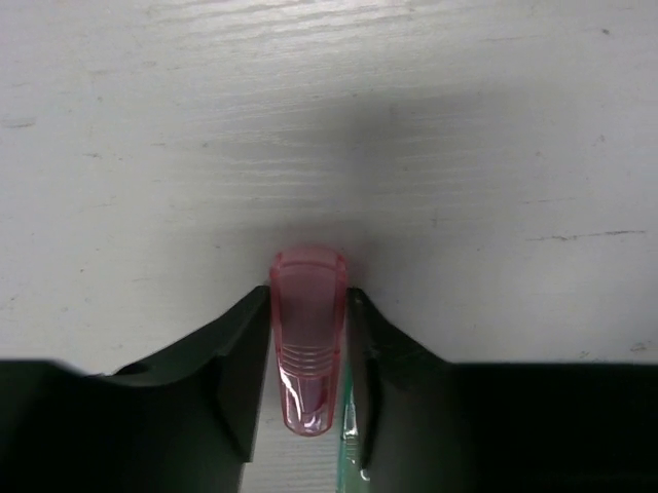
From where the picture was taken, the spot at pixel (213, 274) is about 15 centimetres away.
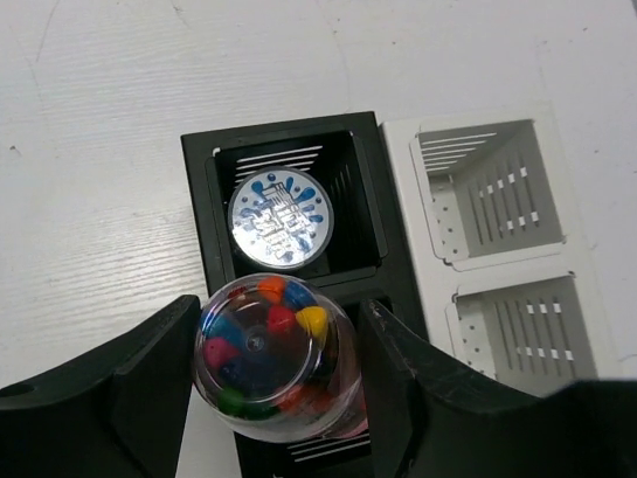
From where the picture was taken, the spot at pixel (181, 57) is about 38 centimetres away.
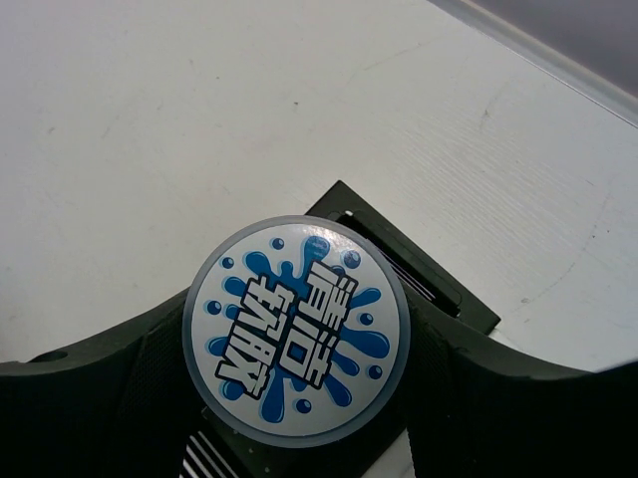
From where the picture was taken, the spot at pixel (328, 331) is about 10 centimetres away.
